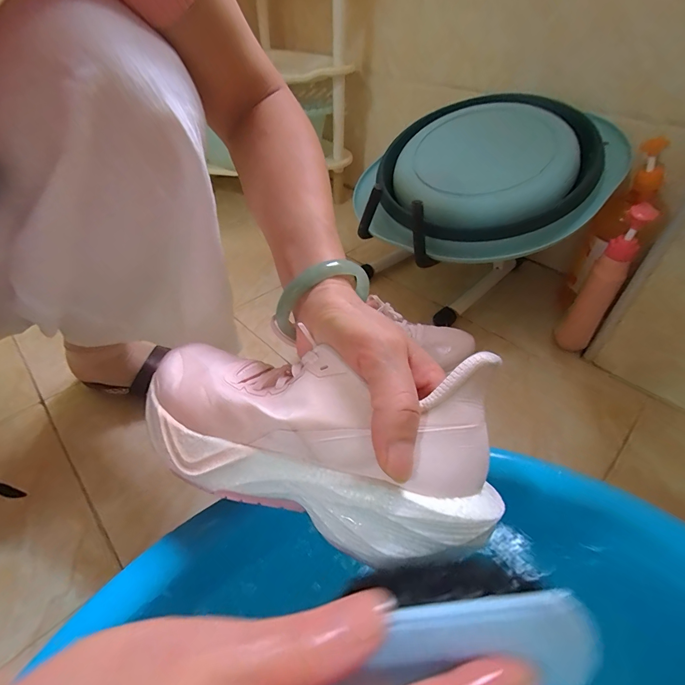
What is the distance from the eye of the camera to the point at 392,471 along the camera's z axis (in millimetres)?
164

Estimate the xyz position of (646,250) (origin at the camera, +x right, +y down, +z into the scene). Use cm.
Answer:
(42.5, -12.9, 51.5)

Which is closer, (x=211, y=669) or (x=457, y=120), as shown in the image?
(x=211, y=669)

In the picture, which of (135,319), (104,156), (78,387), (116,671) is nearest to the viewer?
(116,671)

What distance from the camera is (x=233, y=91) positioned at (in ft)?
0.866

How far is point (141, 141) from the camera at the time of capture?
0.216 meters

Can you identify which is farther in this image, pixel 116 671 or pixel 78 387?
pixel 78 387

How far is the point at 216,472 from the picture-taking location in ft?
0.687

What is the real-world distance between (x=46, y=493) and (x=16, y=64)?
0.431 metres

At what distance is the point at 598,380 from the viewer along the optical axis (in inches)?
22.22

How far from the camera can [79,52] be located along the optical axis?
0.184 m

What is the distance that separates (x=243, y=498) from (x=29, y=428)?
0.460 metres

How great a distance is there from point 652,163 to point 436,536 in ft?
2.266

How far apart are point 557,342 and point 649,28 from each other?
1.502 ft

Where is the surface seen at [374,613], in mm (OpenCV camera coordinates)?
(11, 92, 126)

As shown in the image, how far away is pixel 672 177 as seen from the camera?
57.6cm

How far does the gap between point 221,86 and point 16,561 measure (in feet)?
1.579

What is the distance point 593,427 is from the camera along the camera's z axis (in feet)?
1.683

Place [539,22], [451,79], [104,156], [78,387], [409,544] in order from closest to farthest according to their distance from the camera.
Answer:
[409,544] → [104,156] → [78,387] → [539,22] → [451,79]

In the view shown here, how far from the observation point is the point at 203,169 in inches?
9.63

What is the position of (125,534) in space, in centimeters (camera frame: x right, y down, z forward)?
(-23.2, 20.5, 39.4)

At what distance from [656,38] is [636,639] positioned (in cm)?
72.6

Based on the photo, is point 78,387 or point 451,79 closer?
point 78,387
